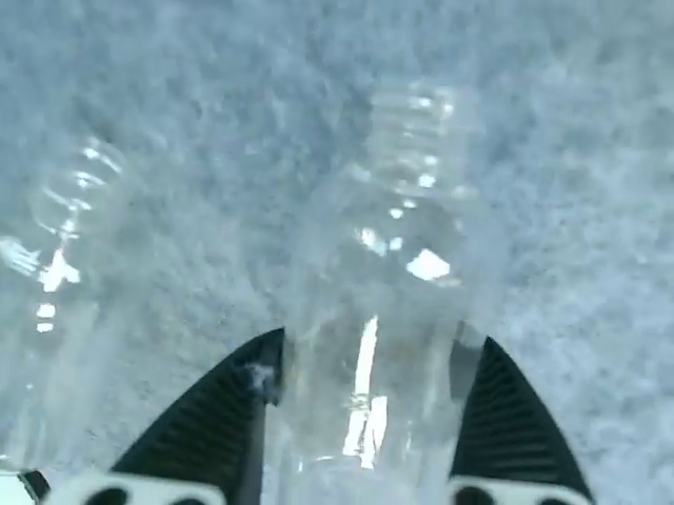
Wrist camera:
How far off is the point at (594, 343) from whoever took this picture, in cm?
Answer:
11.6
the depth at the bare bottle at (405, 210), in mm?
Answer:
106
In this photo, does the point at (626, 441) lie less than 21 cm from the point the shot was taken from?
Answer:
yes
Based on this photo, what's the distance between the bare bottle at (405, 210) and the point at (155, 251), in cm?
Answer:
7.4
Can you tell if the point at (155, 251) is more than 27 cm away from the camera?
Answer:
no
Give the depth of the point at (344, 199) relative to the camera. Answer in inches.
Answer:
4.4
